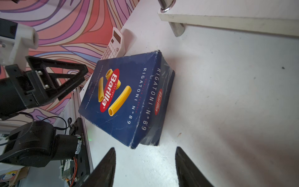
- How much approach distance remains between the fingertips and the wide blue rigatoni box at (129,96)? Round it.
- 9 centimeters.
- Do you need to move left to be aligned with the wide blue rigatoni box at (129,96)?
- Yes.
